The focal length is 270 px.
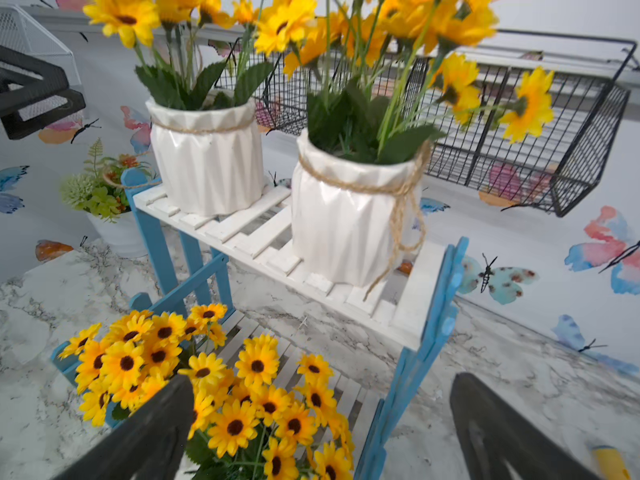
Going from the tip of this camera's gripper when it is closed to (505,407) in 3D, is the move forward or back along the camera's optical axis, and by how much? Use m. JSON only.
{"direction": "back", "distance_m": 0.018}

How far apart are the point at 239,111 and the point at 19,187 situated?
618mm

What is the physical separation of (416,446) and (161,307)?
37.0 centimetres

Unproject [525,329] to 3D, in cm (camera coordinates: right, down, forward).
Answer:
(40.1, 16.3, 53.1)

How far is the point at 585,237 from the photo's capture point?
444mm

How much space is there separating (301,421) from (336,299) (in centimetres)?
12.2

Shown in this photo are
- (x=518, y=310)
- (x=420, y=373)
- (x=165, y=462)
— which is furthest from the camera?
(x=518, y=310)

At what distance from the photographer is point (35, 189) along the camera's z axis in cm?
53.9

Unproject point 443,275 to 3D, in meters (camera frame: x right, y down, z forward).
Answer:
(0.089, 0.024, 0.197)

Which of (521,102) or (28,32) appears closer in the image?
(521,102)

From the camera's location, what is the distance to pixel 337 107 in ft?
0.52

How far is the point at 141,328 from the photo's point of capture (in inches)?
9.43

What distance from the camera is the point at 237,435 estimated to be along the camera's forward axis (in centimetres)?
20.7

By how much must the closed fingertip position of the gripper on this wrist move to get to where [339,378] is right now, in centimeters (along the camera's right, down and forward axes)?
(2.9, 14.1, 30.6)

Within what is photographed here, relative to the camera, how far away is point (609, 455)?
0.35 meters

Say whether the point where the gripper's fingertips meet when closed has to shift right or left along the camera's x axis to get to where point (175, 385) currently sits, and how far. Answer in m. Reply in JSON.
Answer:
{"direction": "left", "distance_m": 0.047}

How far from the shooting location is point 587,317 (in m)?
0.49

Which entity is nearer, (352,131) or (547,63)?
(352,131)

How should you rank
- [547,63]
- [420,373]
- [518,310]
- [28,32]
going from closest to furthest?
[420,373], [547,63], [28,32], [518,310]

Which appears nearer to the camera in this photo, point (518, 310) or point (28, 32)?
point (28, 32)

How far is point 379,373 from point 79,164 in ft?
2.43

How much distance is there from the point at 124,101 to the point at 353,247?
73.2 centimetres

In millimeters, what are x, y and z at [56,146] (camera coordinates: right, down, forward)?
(-545, -180, 545)

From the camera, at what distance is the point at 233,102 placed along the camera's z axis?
0.710ft

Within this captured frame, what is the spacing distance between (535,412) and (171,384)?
1.744ft

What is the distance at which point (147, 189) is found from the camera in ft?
0.84

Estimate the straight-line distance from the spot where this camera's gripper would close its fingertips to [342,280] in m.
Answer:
0.09
